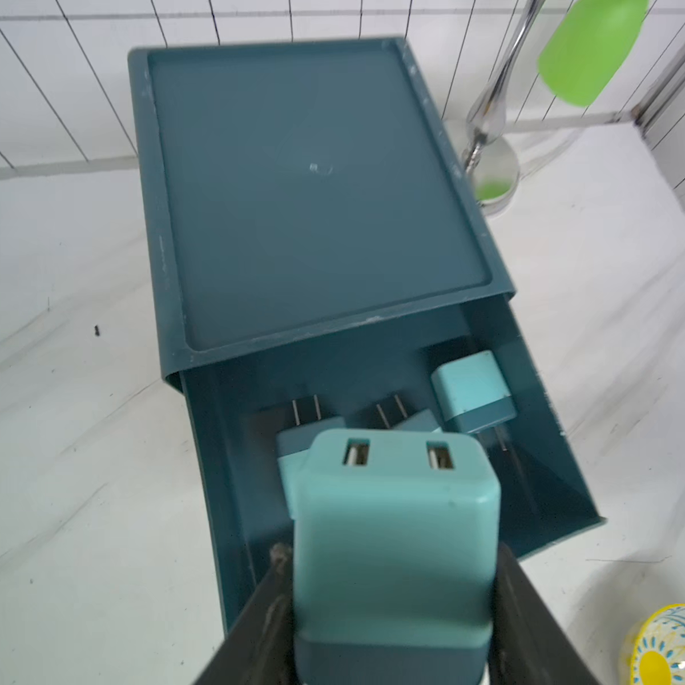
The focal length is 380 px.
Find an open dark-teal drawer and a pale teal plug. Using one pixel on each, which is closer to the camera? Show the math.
Open dark-teal drawer: pixel (550, 438), depth ~ 22.5 cm
Pale teal plug: pixel (396, 522), depth ~ 7.0 cm
Depths: 7.0 < 22.5
Closer: pale teal plug
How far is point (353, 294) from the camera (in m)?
0.204
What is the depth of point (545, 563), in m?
0.381
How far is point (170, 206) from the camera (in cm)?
20.4
